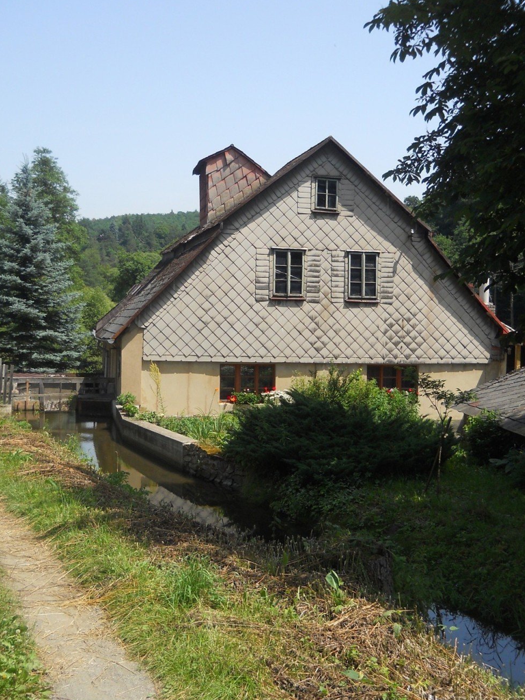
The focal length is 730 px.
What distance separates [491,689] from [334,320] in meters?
19.8

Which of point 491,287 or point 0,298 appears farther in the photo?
point 0,298

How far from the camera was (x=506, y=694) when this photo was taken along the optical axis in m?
4.60

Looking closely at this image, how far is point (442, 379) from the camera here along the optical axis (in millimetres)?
25583

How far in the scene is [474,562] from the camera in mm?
8512

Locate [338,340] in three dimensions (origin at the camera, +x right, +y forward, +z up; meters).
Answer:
(2.52, 24.21, 0.33)

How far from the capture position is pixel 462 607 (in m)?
7.84

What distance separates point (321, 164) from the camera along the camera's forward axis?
23.8 m

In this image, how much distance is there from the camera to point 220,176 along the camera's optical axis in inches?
1039

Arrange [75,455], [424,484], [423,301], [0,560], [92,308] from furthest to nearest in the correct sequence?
[92,308]
[423,301]
[75,455]
[424,484]
[0,560]

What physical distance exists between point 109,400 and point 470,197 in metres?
19.8

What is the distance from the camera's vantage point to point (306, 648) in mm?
4985

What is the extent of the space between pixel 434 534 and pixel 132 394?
1429cm

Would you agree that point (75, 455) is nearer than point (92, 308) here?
Yes

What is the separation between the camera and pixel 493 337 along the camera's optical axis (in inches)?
1010

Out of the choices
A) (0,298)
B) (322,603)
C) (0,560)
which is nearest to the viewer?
(322,603)

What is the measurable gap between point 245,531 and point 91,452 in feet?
27.8

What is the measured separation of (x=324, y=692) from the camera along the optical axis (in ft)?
14.3

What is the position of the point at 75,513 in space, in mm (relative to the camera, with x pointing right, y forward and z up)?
(-2214, 8568, -1943)

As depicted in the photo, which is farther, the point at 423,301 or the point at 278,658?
the point at 423,301

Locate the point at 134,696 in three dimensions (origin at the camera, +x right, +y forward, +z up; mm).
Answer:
(-791, 4450, -2146)

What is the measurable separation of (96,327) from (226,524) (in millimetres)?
19357

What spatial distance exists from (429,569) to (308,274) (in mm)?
16292
